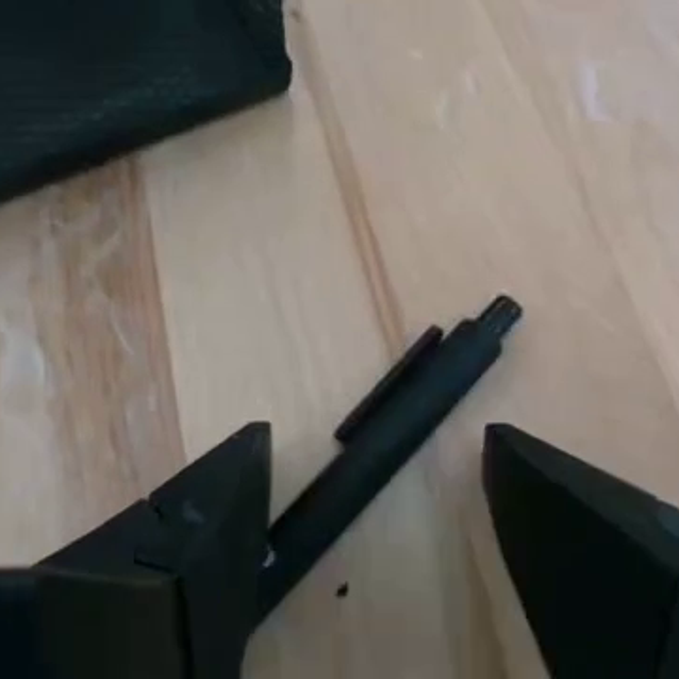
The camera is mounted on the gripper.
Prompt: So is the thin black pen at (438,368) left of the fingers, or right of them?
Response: Right for the thin black pen at (438,368).

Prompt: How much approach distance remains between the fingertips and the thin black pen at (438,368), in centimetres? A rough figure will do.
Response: Looks like 1 centimetre.

